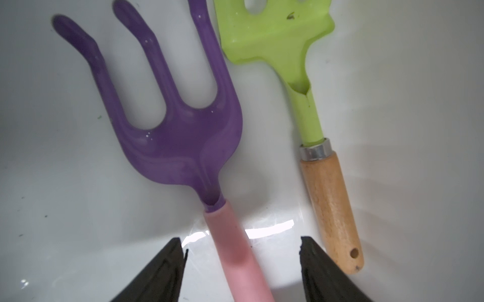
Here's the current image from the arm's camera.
Query: If the pink handle at x=247, y=284 is tapped gently on its right side as the camera sees it, so it shifts a bit, are the wooden handle at x=323, y=175 and the pink handle at x=247, y=284 further apart or closer together afterwards?
Result: further apart
Query: After giving the photo a quarter turn to the left, is the gripper above or below the wooden handle at x=323, y=175?
Result: below
